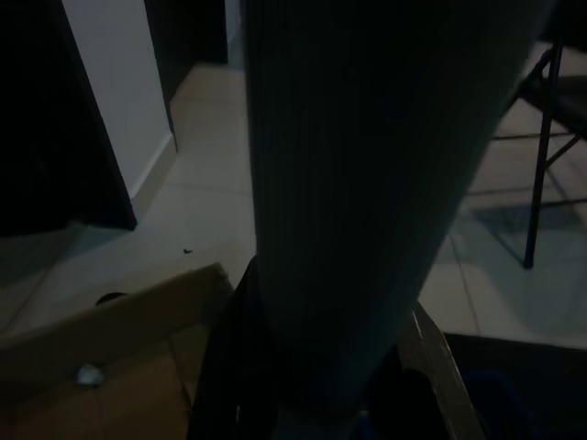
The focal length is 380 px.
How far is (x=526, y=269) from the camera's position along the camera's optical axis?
39.64 inches

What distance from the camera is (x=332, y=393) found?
6.9cm

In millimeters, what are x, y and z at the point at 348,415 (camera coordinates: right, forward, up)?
(11, 75, -40)

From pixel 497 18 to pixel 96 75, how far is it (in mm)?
912

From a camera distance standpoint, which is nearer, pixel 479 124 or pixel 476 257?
pixel 479 124

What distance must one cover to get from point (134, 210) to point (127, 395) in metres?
0.468

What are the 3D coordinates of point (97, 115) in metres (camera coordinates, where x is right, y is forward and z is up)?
(-0.419, 0.796, 0.226)

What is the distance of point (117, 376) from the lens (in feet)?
2.418

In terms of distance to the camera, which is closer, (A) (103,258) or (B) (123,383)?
(B) (123,383)

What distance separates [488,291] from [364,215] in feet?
3.403

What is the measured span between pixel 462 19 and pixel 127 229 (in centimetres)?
107.6

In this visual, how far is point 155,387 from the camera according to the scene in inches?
28.68

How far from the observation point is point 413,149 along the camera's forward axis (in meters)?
0.047

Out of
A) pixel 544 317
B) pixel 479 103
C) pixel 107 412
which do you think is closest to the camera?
pixel 479 103

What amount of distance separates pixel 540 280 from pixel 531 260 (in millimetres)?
55

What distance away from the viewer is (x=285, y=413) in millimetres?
74

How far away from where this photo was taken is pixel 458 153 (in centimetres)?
4.8

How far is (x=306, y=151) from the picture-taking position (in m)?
0.050

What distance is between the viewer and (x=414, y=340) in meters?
0.068

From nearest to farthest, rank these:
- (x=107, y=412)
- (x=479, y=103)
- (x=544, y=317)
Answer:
(x=479, y=103) < (x=107, y=412) < (x=544, y=317)

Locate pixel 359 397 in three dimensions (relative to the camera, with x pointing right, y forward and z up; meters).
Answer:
(0.013, 0.072, -0.034)

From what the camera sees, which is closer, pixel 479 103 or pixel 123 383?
pixel 479 103

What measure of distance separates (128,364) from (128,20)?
77.5 centimetres
